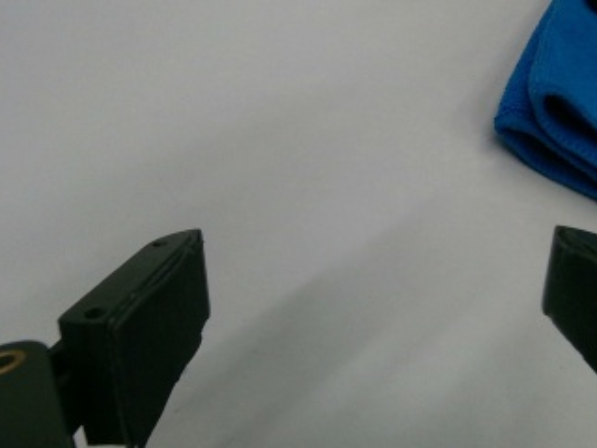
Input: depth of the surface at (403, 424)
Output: Approximately 4.9 in.
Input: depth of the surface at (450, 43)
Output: Approximately 8.5 in.
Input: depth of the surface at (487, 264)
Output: Approximately 6.0 in.
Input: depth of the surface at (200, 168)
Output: Approximately 6.7 in.
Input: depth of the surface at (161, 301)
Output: Approximately 3.0 in.
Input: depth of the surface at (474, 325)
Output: Approximately 5.5 in.
